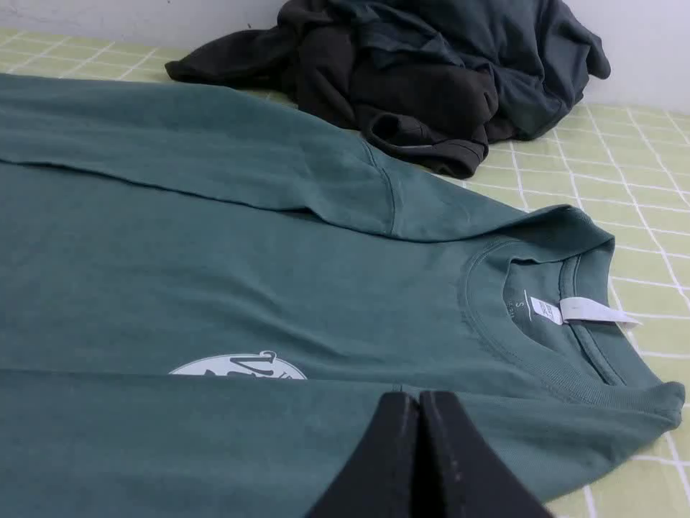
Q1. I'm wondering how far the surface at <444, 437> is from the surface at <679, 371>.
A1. 0.315 meters

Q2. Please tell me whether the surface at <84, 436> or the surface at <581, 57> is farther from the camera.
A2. The surface at <581, 57>

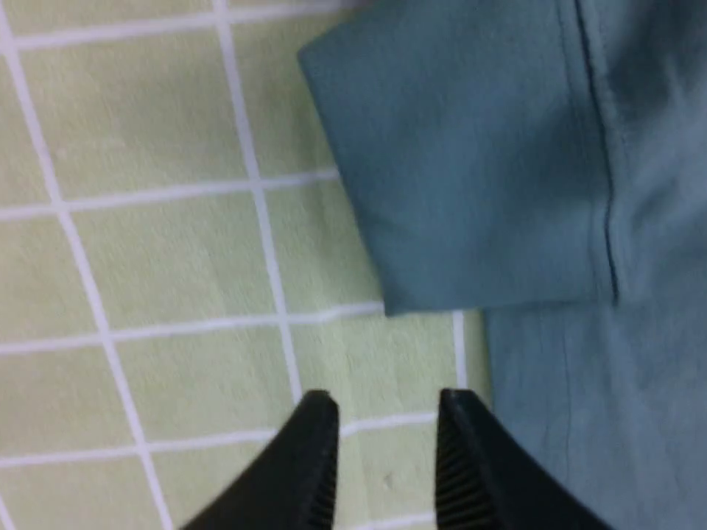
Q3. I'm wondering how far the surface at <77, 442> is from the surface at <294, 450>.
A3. 0.123 meters

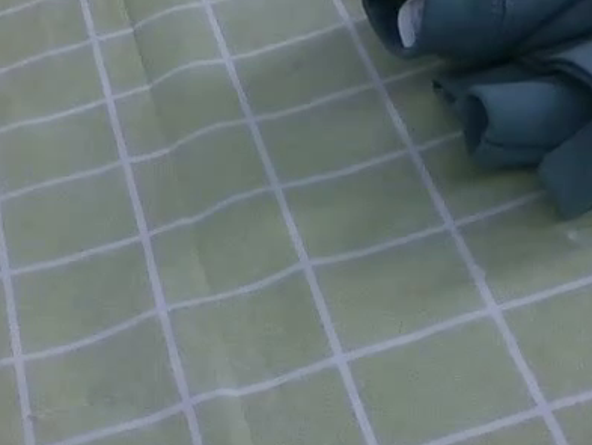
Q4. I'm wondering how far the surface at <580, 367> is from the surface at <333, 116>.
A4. 0.138 meters

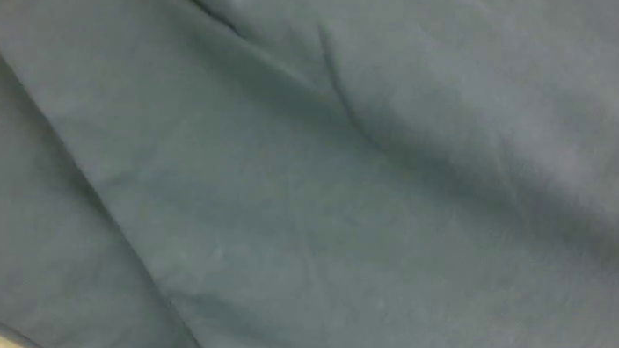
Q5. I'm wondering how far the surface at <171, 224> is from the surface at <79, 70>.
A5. 0.066 meters

